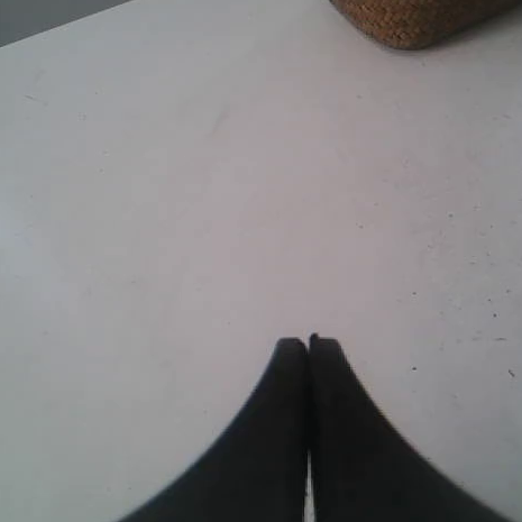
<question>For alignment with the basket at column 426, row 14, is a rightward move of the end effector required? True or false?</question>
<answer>True</answer>
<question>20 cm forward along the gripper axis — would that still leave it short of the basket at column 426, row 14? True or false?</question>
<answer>True</answer>
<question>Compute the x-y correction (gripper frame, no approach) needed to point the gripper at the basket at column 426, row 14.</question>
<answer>Right by 8.7 cm; up by 7.7 cm</answer>
